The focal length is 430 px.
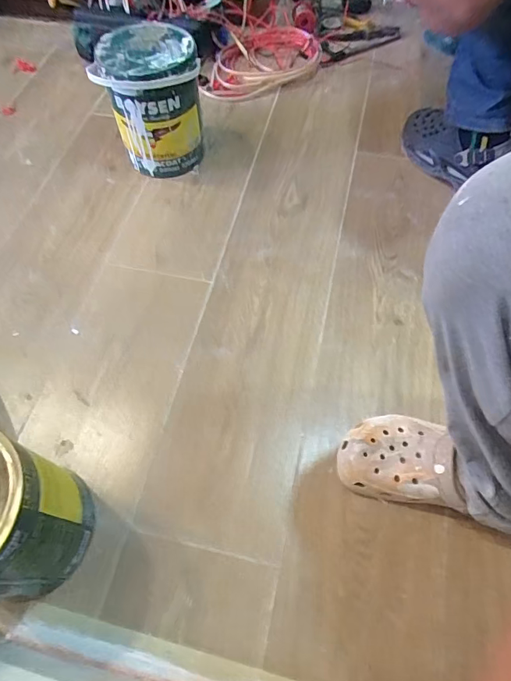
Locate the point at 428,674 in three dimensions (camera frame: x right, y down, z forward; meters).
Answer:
(0.195, 0.378, 0.490)

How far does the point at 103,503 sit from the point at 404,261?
619mm

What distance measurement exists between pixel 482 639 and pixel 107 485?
0.499 m

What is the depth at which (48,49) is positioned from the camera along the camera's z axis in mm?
1158

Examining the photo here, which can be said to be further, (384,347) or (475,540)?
(384,347)

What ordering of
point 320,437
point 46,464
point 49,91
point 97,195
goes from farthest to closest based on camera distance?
point 49,91 → point 97,195 → point 320,437 → point 46,464

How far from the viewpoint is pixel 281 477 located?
60.2 cm

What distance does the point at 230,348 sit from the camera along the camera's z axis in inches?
27.47

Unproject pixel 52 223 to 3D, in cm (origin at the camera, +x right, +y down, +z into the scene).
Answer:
(-38.9, -22.3, 82.9)

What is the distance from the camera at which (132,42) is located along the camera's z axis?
0.749m

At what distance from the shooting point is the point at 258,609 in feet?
1.733

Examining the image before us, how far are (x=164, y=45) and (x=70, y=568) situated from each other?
813 millimetres

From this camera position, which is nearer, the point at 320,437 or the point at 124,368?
the point at 320,437

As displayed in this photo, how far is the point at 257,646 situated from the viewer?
509 millimetres

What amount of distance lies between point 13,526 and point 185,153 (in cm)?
71.9

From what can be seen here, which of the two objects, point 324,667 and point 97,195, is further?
point 97,195

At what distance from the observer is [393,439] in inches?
22.74

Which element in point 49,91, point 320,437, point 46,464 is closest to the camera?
point 46,464

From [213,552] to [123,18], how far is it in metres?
1.083

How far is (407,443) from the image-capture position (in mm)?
572

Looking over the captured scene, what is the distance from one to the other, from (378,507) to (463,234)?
1.455 ft

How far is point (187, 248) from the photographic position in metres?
0.793

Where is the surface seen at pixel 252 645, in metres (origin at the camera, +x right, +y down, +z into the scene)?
(-0.004, 0.358, 0.510)
